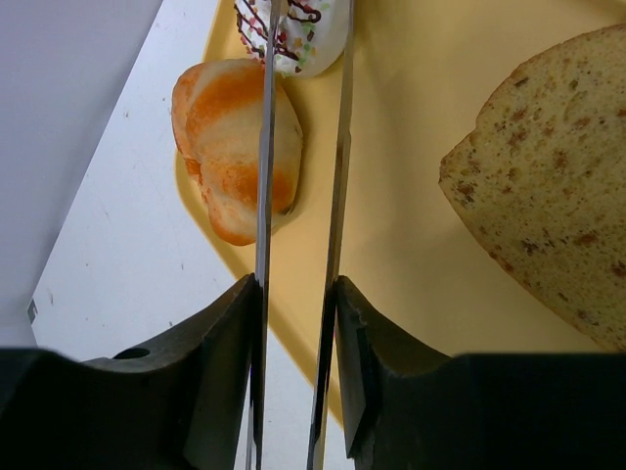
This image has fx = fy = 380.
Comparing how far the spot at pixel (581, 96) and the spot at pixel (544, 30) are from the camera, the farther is the spot at pixel (544, 30).
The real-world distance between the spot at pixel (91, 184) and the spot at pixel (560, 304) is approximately 490 mm.
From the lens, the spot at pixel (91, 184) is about 457 mm away.
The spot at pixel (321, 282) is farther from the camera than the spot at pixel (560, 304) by 104 mm.
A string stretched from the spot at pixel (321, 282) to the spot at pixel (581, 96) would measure 153 mm.
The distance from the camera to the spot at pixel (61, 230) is 607 mm.
